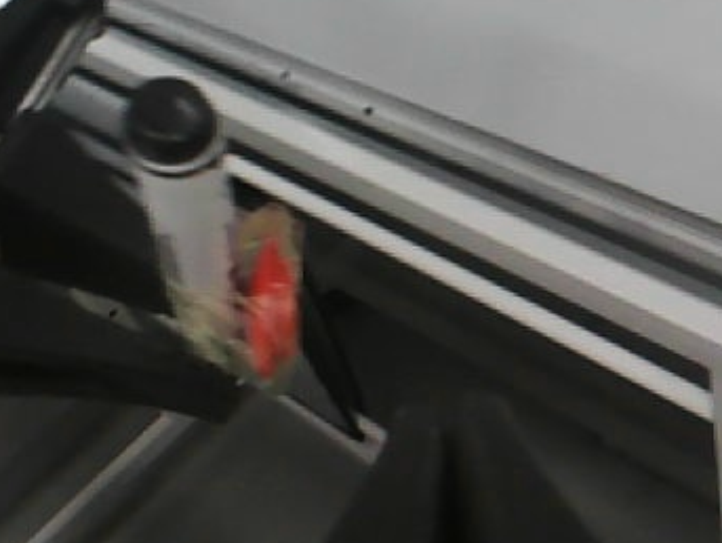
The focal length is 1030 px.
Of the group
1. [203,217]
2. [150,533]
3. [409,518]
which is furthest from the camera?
[150,533]

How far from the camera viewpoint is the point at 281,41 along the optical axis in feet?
1.302

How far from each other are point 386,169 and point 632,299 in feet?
0.375

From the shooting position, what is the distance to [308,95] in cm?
39.9

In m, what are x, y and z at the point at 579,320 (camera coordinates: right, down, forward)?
(0.089, 0.020, 0.414)

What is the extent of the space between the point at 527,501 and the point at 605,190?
0.253 m

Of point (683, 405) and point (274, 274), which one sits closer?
point (274, 274)

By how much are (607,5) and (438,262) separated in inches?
7.59

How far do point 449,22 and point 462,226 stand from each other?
0.312 feet

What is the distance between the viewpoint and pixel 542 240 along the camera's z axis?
37.5 centimetres

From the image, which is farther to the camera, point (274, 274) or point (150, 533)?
point (150, 533)

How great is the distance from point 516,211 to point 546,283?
2.9 centimetres

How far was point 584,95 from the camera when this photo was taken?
29.5cm

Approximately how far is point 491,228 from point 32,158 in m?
0.190

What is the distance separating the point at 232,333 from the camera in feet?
0.733

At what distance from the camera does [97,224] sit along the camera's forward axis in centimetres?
23.5

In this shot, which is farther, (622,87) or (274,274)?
(622,87)

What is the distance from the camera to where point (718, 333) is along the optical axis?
0.331m

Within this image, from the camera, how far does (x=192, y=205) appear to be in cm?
18.5

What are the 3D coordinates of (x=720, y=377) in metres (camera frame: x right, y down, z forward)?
(0.124, 0.037, 0.350)

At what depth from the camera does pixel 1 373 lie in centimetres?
22.7

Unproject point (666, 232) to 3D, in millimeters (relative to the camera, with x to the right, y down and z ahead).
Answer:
(95, -12, 313)

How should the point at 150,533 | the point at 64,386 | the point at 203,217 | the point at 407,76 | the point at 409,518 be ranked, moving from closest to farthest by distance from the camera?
the point at 409,518
the point at 203,217
the point at 64,386
the point at 407,76
the point at 150,533
